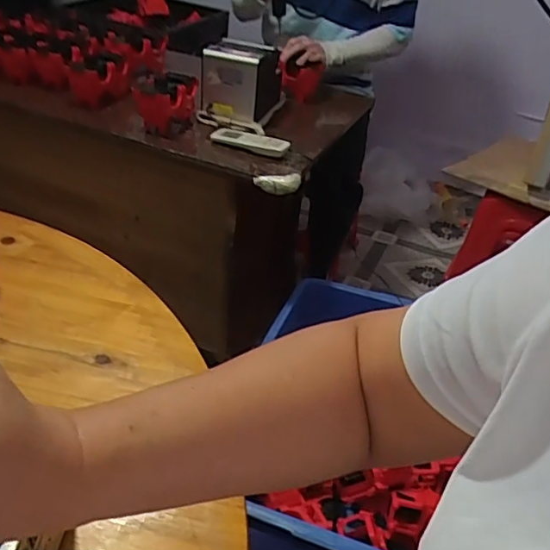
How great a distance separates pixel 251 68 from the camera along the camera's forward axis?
1.176 metres

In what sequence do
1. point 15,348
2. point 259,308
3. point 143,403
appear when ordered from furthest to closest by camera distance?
point 259,308, point 15,348, point 143,403

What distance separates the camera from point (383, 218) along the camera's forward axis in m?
2.356

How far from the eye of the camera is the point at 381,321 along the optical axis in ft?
1.089

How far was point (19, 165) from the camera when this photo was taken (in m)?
1.417

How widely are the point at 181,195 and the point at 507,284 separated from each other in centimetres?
106.9

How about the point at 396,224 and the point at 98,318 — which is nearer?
the point at 98,318

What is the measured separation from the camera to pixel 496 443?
0.206 meters

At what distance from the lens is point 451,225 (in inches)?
94.83

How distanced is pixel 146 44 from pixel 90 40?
0.134 meters

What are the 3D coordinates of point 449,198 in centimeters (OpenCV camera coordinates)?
(75.6, -33.0, 243.8)

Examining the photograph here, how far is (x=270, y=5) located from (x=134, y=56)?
359 mm

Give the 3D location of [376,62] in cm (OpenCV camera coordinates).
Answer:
(28.9, -60.6, 160.8)

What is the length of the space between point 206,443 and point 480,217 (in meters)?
1.298

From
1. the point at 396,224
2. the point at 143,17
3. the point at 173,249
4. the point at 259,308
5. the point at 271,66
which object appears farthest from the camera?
the point at 396,224

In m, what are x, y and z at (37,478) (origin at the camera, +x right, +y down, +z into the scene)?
(-0.074, 0.063, 0.174)

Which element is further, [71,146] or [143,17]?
[143,17]

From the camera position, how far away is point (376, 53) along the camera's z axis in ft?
5.085

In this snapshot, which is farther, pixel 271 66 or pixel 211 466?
pixel 271 66

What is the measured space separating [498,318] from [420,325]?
50mm

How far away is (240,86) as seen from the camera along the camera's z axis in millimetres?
1207

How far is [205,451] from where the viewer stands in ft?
0.799

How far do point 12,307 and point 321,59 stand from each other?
3.551ft
